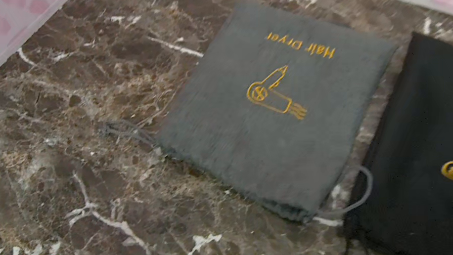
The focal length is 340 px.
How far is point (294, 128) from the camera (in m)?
0.38
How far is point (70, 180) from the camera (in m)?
0.37
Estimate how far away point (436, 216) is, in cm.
31.4
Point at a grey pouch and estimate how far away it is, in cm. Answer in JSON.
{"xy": [269, 107], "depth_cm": 38.7}
